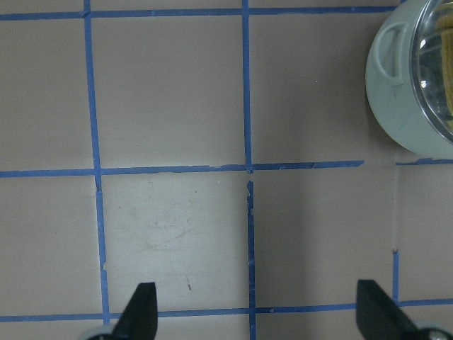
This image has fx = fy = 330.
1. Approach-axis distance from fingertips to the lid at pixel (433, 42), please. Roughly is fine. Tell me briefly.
Roughly 23 cm.
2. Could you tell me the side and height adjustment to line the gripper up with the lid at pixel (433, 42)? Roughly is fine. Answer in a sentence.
Slide 22 cm right and 18 cm up.
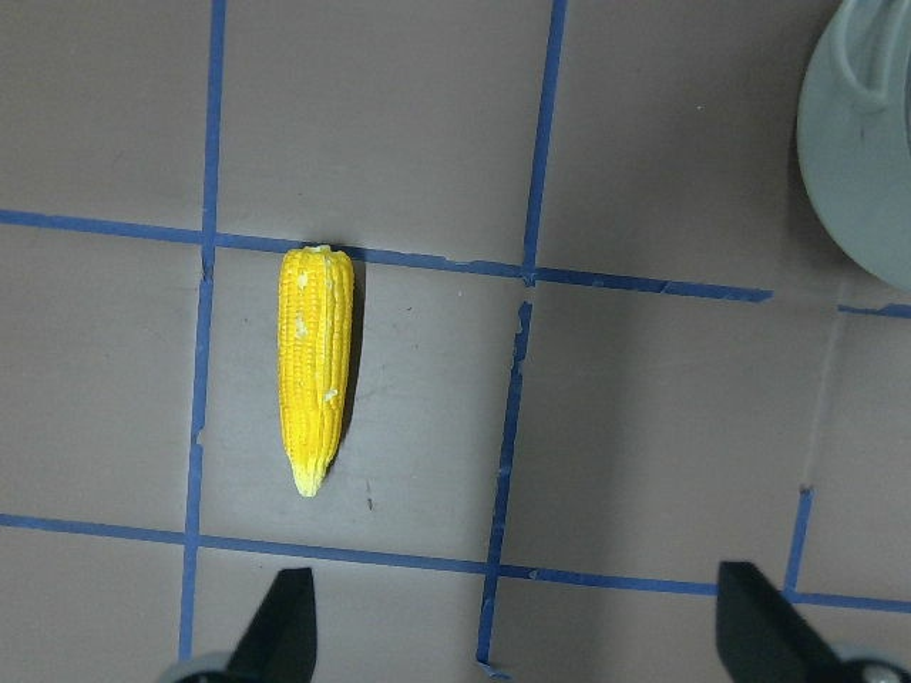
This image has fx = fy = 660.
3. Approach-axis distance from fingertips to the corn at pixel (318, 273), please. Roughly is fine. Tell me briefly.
Roughly 30 cm.
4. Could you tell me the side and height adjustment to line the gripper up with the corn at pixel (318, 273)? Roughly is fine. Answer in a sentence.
Slide 11 cm left and 7 cm up.
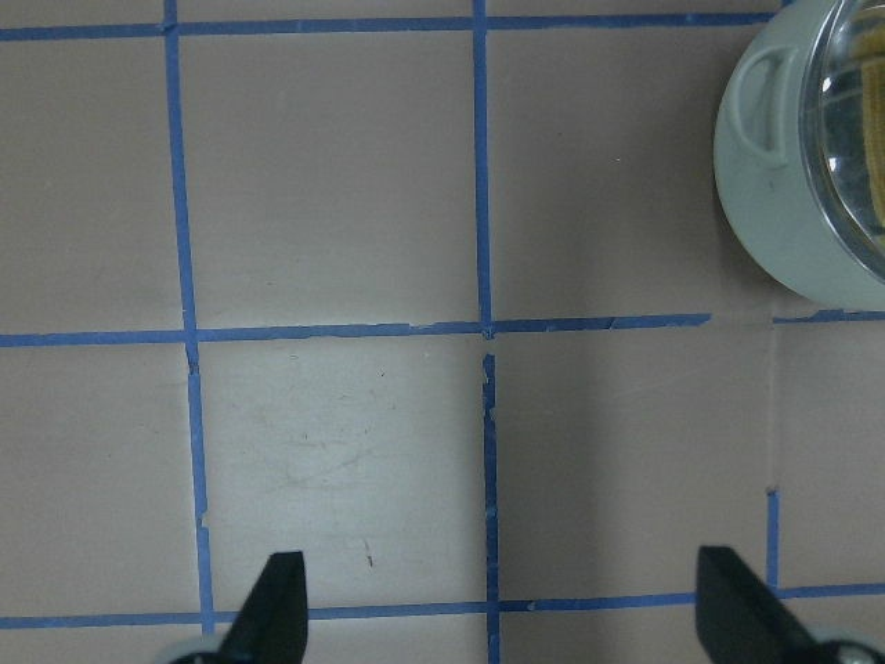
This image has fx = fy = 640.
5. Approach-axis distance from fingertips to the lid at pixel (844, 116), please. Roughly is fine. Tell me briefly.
Roughly 24 cm.
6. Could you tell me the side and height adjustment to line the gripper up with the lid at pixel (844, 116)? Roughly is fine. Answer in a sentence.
Slide 22 cm right and 16 cm up.
